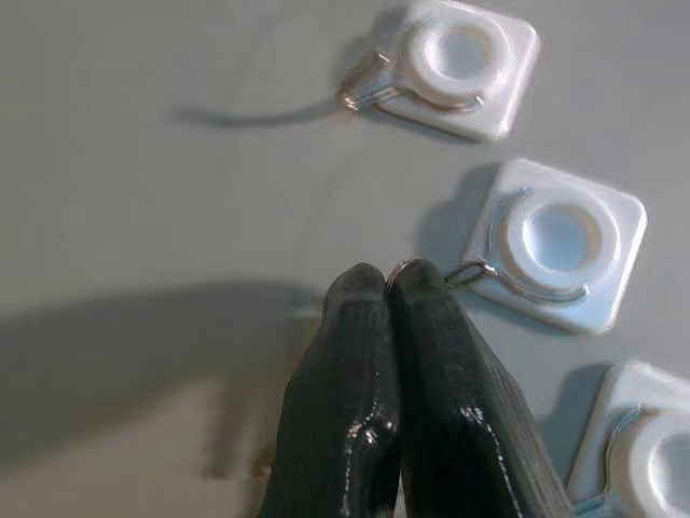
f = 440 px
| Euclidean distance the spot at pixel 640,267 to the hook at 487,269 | 44 millimeters |
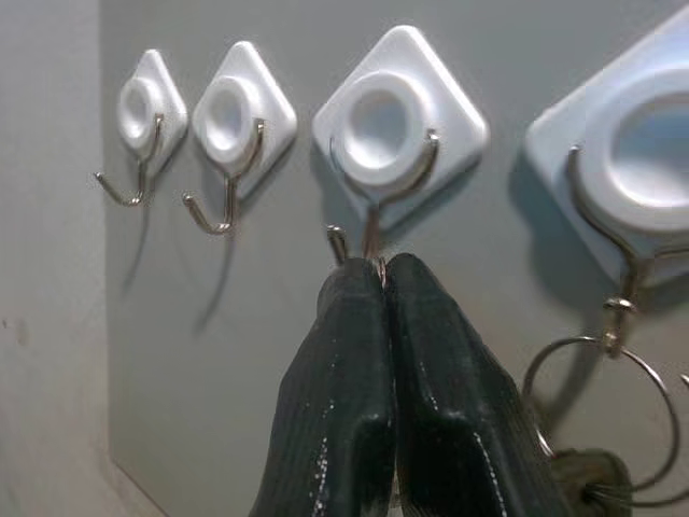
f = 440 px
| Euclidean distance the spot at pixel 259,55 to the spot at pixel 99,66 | 115 millimeters |
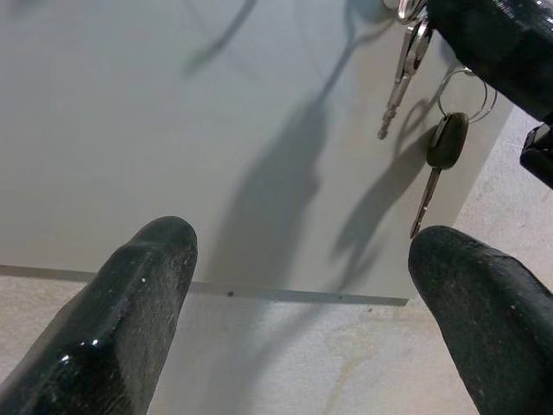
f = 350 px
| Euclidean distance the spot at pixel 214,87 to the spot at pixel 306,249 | 111 millimeters |
